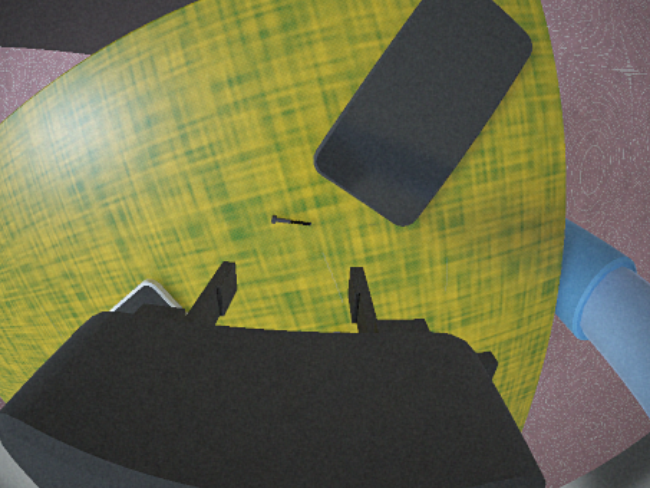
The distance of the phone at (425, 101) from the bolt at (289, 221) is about 110 mm.
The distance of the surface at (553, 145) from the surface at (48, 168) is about 381 mm.
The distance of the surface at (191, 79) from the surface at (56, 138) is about 125 mm.
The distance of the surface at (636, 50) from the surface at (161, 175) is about 1829 mm.
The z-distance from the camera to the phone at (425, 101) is 167 mm.
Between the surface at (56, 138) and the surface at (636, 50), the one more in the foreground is the surface at (56, 138).
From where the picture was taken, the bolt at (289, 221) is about 200 mm away.
